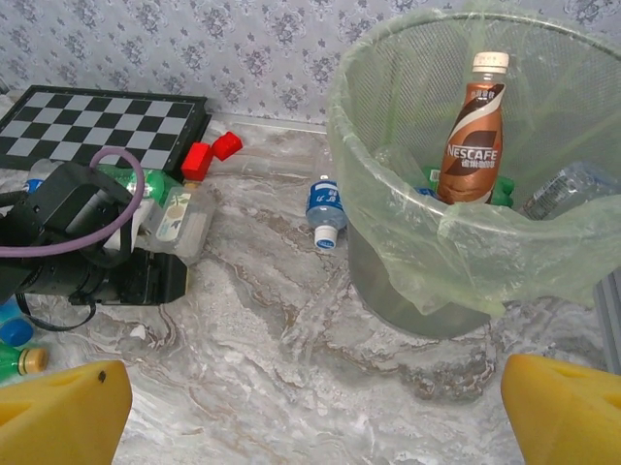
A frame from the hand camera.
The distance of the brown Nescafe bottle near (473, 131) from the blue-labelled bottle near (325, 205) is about 8.3 in.
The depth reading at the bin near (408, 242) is 10.3 in.
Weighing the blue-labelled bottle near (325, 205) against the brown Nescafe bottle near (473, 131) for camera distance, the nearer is the brown Nescafe bottle.
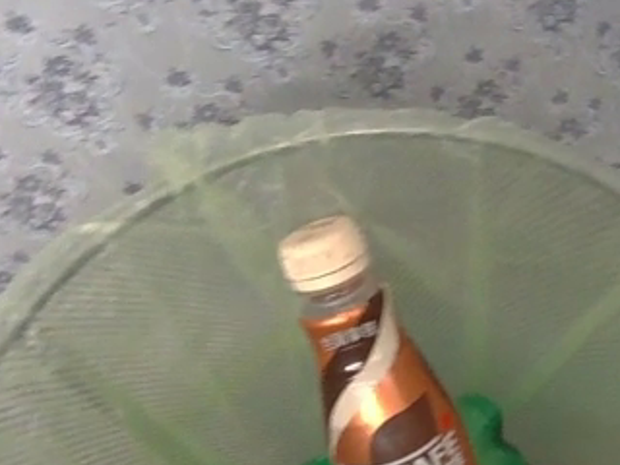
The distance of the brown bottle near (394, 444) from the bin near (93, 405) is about 4.6 in.
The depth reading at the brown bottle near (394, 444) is 11.2 in.
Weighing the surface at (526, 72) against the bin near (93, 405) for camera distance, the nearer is the bin near (93, 405).
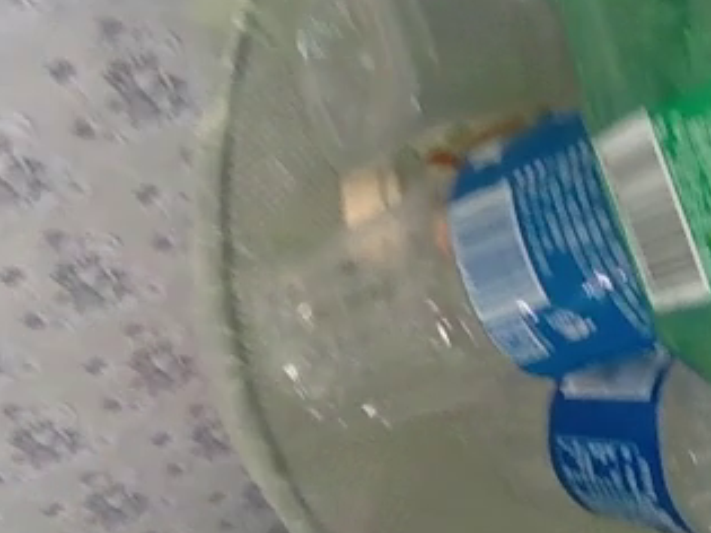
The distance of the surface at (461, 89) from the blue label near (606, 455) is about 4.3 in.
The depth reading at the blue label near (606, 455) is 9.2 in.
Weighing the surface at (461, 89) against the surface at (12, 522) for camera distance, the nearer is the surface at (461, 89).
